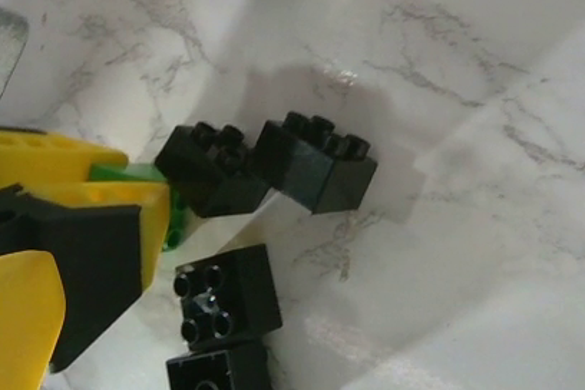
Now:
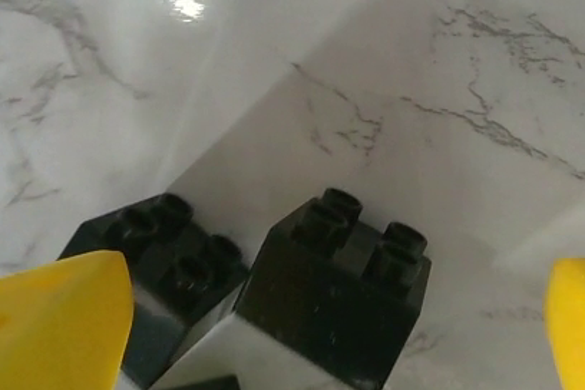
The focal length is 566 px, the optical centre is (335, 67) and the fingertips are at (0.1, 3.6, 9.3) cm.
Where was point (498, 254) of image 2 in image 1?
[417, 157]
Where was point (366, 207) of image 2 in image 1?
[338, 127]
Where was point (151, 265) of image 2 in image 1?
[211, 154]
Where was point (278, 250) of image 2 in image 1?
[270, 131]
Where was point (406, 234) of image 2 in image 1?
[357, 140]
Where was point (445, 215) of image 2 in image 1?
[385, 134]
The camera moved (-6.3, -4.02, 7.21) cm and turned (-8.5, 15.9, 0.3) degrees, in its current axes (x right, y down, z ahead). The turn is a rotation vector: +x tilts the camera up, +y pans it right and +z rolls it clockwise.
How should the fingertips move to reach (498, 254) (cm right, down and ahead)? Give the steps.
In image 1: (417, 157)
Lens distortion: small
Without the rotation = (417, 157) rotated by (8.5, -15.9, -0.3) degrees = (259, 72)
Disparity in x = 259 - 498 = -239 px
Pixels from centre = 259 - 335 = -76 px
Depth = (focal length * move right - pixels from centre * move ahead) / disparity = (566 * (-6.3) - (-76) * 7.21) / (-239) = (-3565.8 - (-547.96)) / (-239) = -3017.84 / (-239) = 12.6 cm
Right of the camera = (x - centre x) * depth / focal length = (498 - 335) * 12.6 / 566 = 3.6 cm
Down from the camera = (y - centre y) * depth / focal length = (254 - 67) * 12.6 / 566 = 4.2 cm
From the fingertips = (right, down, depth) - fingertips = (3.6, 4.2, 12.6) - (0.1, 3.6, 9.3) = (3.5, 0.6, 3.3) cm
Between the fingers? no
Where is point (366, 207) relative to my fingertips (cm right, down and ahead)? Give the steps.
In image 1: (338, 127)
Lens distortion: small
Without the rotation = (338, 127) rotated by (8.5, -15.9, -0.3) degrees = (177, 43)
Disparity in x = 177 - 366 = -189 px
Pixels from centre = 177 - 335 = -158 px
Depth = (focal length * move right - pixels from centre * move ahead) / disparity = (566 * (-6.3) - (-158) * 7.21) / (-189) = (-3565.8 - (-1139.18)) / (-189) = -2426.62 / (-189) = 12.8 cm
Right of the camera = (x - centre x) * depth / focal length = (366 - 335) * 12.8 / 566 = 0.7 cm
Down from the camera = (y - centre y) * depth / focal length = (207 - 67) * 12.8 / 566 = 3.2 cm
From the fingertips = (right, down, depth) - fingertips = (0.7, 3.2, 12.8) - (0.1, 3.6, 9.3) = (0.6, -0.4, 3.5) cm
Between the fingers? no
